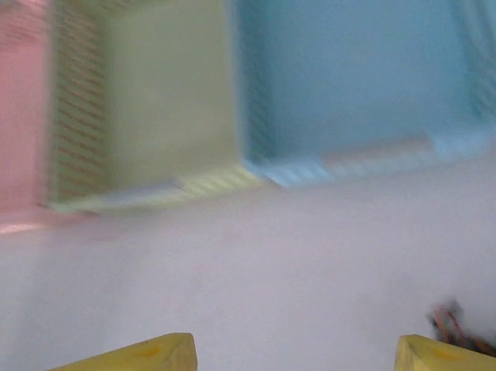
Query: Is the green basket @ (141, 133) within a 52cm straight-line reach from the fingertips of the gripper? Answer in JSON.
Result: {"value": true}
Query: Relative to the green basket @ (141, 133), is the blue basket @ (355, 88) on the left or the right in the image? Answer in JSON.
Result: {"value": "right"}
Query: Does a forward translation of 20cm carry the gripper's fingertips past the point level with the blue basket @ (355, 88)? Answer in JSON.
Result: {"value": false}
